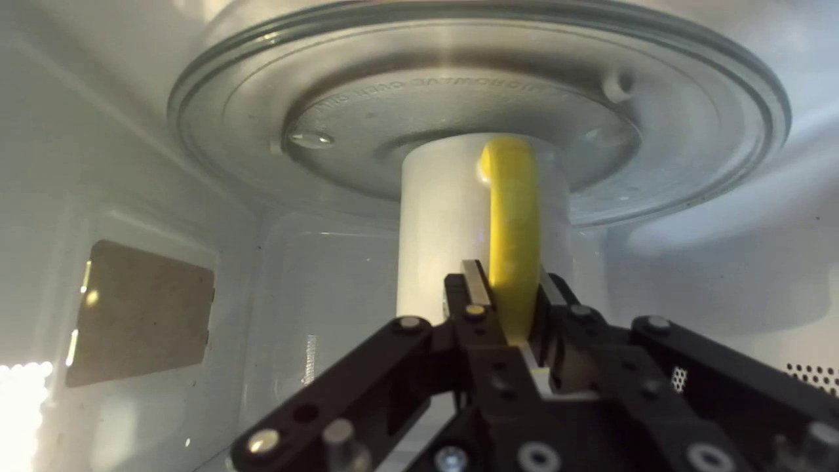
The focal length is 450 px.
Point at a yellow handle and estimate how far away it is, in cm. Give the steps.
Position in the image: (514, 210)
Endpoints: (489, 242), (540, 238)
Span in pixels = sqrt((540 - 489)^2 + (242 - 238)^2) = 51 px
Actual span: about 1.6 cm
Depth = focal length * actual span / span in pixels = 450 * 1.6 / 51 = 14.1 cm
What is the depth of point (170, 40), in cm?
15.1
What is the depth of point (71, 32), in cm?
14.2
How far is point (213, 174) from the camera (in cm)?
25.2
